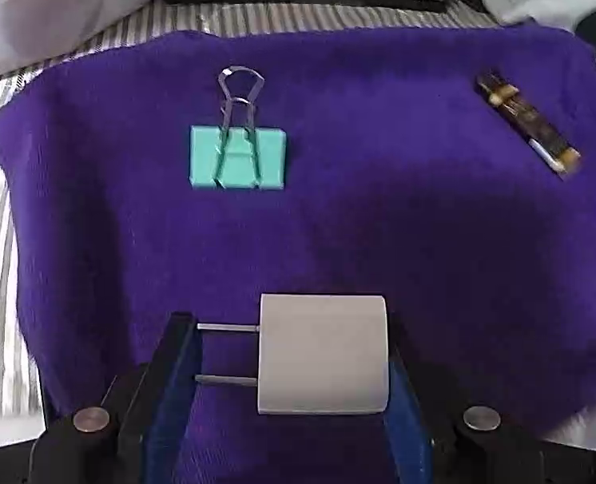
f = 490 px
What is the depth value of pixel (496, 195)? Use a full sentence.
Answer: Relative to the camera, pixel (496, 195) sits at a depth of 24.5 cm.
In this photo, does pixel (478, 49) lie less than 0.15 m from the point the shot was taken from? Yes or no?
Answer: no
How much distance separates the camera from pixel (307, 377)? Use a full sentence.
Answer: Measured from the camera, pixel (307, 377) is 10.1 cm away.
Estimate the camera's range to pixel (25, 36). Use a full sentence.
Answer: The range from the camera to pixel (25, 36) is 21.8 cm.
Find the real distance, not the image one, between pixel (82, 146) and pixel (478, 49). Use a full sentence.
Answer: Between pixel (82, 146) and pixel (478, 49), the distance is 23.2 cm.
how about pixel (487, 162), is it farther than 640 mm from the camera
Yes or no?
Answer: no
